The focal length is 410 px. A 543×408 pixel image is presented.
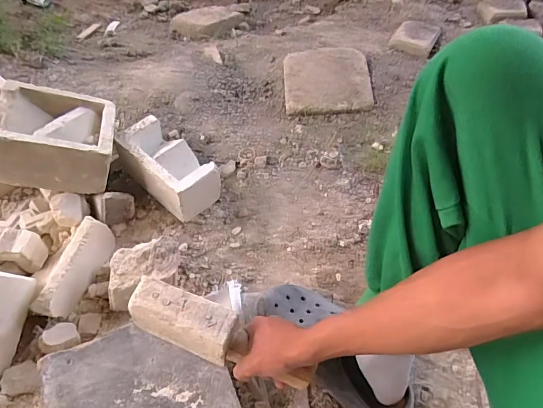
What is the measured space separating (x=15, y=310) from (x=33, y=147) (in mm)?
261

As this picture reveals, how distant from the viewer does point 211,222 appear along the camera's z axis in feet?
2.658

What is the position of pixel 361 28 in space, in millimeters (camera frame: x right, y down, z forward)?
(257, -499, 1175)

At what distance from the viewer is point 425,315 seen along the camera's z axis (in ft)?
1.251

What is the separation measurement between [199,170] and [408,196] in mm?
424

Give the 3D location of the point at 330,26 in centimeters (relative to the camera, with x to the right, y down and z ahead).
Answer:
(17.3, -52.1, 120.7)

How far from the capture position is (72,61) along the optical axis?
3.597ft

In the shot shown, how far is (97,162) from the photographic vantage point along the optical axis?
0.724m

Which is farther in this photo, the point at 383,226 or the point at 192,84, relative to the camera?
the point at 192,84

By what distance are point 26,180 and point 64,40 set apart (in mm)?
880

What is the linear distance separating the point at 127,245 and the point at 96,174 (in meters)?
0.142

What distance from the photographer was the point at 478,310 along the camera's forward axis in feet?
1.144

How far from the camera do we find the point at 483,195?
377mm

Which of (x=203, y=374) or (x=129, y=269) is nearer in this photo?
(x=203, y=374)

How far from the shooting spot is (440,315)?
37.1 cm

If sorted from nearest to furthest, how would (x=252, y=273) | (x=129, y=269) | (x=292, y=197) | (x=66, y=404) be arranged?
1. (x=66, y=404)
2. (x=129, y=269)
3. (x=252, y=273)
4. (x=292, y=197)

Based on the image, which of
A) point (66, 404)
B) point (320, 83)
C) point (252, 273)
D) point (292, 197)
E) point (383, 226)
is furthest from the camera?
point (320, 83)

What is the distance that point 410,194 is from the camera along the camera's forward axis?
432 millimetres

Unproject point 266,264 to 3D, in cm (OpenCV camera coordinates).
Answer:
(-0.9, 11.1, 75.8)

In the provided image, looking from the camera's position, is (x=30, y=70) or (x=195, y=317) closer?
(x=195, y=317)

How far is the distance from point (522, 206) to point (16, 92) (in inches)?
32.17

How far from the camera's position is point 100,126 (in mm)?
798

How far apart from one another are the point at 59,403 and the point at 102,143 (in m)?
0.418
